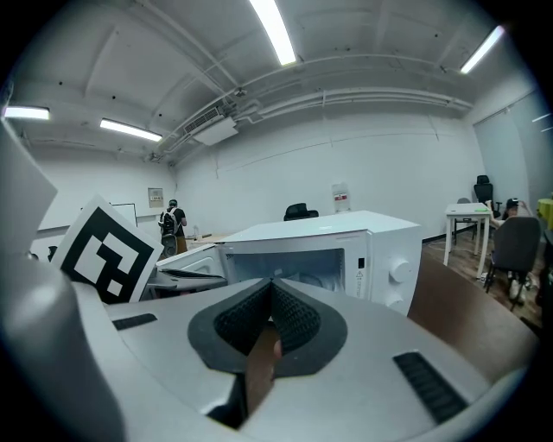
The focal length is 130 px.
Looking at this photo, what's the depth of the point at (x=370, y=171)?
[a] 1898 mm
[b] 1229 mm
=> a
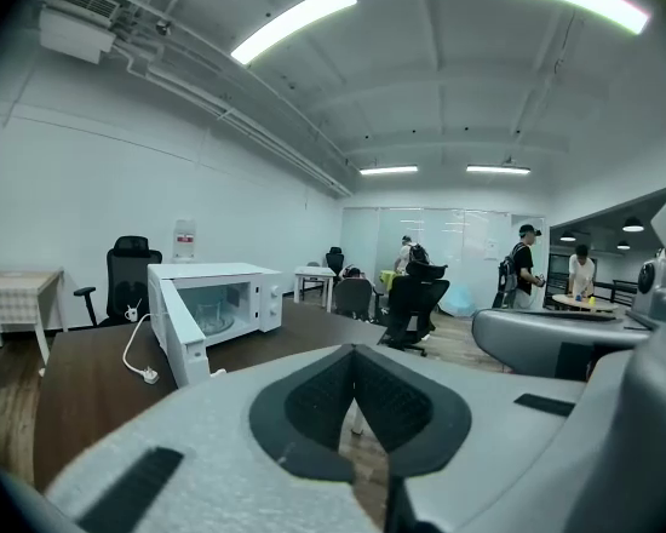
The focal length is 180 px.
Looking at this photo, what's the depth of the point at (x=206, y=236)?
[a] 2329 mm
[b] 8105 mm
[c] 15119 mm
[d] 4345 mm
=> a
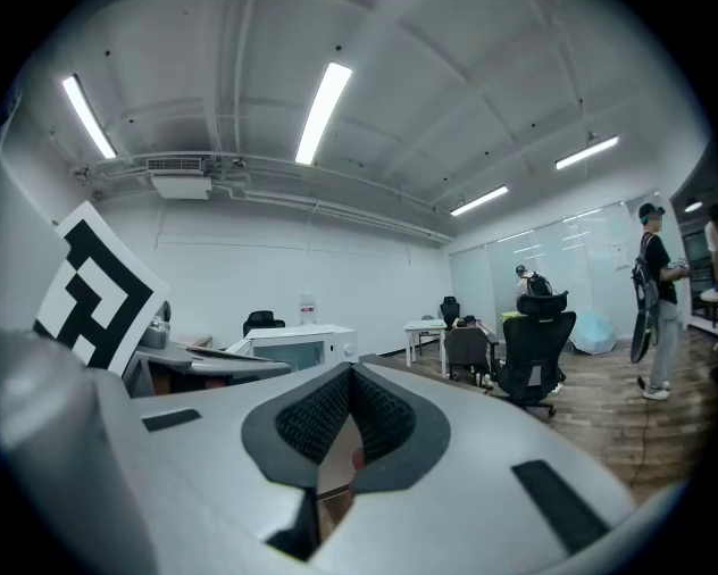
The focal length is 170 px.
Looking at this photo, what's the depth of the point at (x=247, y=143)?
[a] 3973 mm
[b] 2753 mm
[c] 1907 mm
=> c
